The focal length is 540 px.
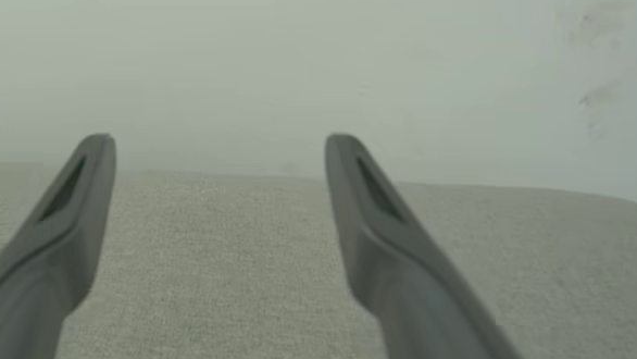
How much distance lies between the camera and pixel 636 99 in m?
0.657

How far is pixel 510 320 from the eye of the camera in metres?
0.343

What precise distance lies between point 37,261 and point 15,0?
2.008 ft

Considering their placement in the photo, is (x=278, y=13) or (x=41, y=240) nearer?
(x=41, y=240)

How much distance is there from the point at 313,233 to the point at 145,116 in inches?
13.21

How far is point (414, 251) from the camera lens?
81mm

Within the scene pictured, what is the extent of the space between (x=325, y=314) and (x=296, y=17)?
37.0 centimetres

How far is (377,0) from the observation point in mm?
583

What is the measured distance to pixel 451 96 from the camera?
0.643 meters

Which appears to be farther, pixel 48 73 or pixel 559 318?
pixel 48 73

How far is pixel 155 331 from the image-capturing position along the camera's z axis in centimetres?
29.6

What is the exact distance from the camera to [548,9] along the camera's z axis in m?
0.600

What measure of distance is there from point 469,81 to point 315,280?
0.377 meters

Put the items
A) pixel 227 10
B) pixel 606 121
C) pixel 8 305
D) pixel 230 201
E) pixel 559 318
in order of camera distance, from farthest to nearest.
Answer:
pixel 606 121, pixel 227 10, pixel 230 201, pixel 559 318, pixel 8 305

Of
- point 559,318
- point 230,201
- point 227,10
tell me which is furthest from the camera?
point 227,10

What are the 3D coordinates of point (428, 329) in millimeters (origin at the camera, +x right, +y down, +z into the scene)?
(14, 19, 73)

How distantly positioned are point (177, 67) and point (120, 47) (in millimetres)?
73

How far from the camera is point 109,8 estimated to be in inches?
22.21

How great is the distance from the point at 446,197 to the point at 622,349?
17.1 cm

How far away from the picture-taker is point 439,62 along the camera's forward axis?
622 mm

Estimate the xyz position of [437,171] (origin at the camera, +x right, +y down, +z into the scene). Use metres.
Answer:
(0.143, -0.013, 0.691)

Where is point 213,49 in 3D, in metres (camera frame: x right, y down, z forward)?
(-0.120, -0.152, 0.598)

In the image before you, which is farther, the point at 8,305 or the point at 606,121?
the point at 606,121
